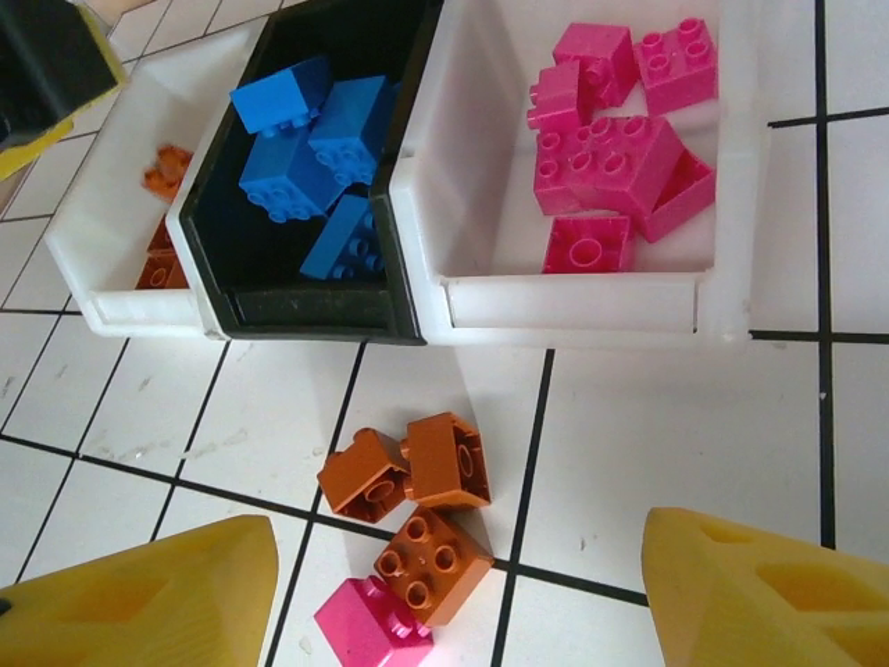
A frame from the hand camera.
1. Which side of the blue lego at (x=285, y=100) would I tap, right or left as seen in the image, to move it closer to the orange brick at (x=434, y=566)?
Left.
2. Which half of a non-mirrored copy of this photo contains the pink brick at (x=677, y=59), right or left?
Right.
3. Working left-to-right across the frame, which of the blue lego at (x=285, y=100) and the orange brick at (x=434, y=566) gets handled last, the blue lego at (x=285, y=100) or the orange brick at (x=434, y=566)?
The orange brick.
